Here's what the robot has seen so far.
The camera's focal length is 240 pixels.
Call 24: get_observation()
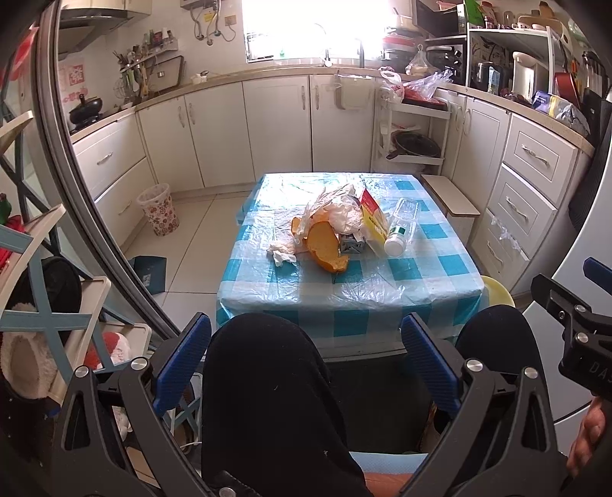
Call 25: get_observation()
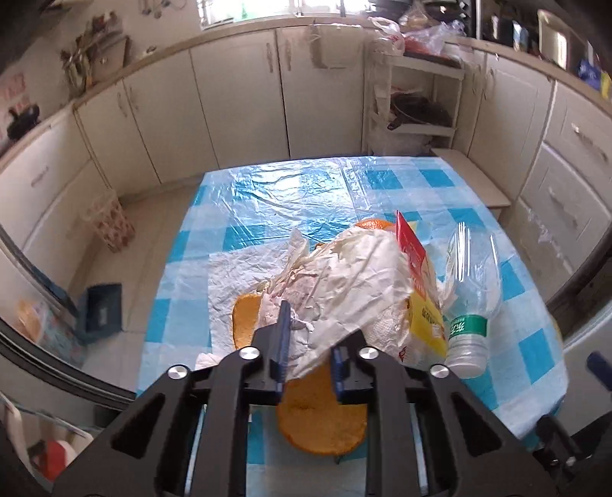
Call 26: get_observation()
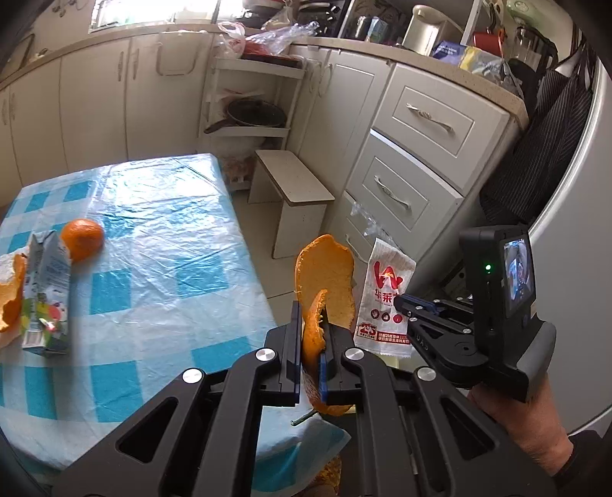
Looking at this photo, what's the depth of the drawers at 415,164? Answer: 50.1 cm
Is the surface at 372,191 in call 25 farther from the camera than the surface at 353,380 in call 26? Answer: Yes
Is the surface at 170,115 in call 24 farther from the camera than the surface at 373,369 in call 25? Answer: Yes
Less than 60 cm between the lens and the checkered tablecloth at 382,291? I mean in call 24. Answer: Yes
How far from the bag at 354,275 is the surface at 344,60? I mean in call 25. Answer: 94.4 cm
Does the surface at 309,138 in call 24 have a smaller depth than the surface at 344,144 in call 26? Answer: No
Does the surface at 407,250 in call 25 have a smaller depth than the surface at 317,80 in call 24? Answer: Yes
